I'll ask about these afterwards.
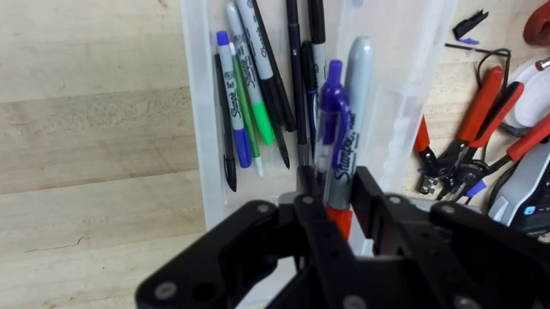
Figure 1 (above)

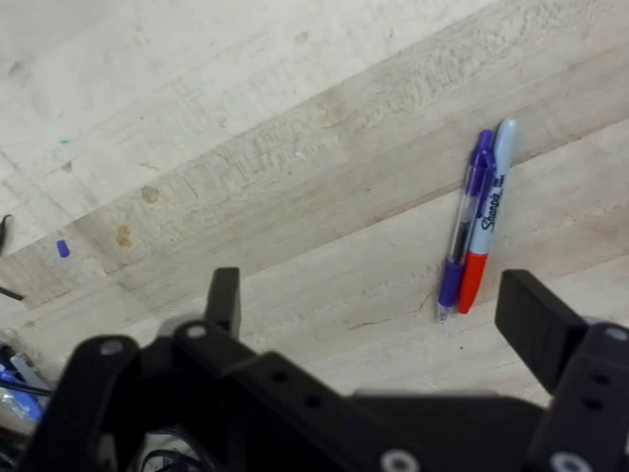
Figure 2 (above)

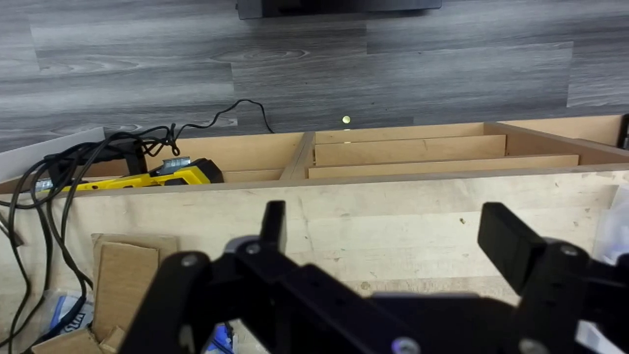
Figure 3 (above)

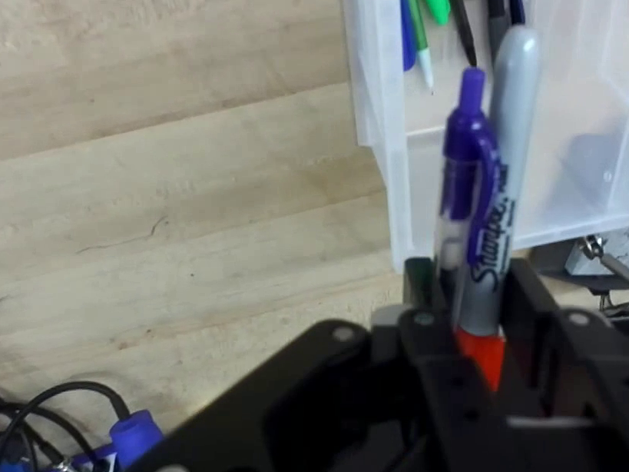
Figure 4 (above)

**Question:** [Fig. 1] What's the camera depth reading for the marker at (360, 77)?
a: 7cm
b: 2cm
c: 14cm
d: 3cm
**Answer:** c: 14cm

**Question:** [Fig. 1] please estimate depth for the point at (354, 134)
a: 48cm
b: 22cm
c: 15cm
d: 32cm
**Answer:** c: 15cm

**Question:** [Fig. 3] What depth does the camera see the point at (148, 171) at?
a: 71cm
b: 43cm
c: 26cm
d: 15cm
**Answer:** a: 71cm

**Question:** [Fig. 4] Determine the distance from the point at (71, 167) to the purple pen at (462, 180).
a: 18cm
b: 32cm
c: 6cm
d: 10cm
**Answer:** b: 32cm

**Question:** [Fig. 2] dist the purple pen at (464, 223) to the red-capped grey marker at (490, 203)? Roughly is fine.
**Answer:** 2cm

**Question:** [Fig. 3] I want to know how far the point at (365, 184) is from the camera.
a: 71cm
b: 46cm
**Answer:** b: 46cm

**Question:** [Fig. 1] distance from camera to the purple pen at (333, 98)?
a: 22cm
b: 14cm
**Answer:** b: 14cm

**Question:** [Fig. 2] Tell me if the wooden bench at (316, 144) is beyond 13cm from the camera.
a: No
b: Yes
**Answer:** b: Yes

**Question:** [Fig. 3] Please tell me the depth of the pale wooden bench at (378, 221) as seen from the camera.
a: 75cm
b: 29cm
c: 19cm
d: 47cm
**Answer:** d: 47cm

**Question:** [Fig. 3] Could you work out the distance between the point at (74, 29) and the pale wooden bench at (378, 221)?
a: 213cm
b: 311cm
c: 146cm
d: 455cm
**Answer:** c: 146cm

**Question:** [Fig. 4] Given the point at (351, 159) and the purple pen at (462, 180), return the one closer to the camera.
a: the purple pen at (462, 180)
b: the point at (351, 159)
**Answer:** a: the purple pen at (462, 180)

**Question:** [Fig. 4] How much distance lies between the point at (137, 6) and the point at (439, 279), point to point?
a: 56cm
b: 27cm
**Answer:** b: 27cm

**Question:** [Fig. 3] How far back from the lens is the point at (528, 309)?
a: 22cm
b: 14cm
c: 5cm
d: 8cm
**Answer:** d: 8cm

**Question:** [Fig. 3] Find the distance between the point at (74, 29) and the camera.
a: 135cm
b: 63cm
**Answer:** a: 135cm

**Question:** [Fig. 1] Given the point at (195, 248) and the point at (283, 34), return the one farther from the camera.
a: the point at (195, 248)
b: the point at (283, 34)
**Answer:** b: the point at (283, 34)

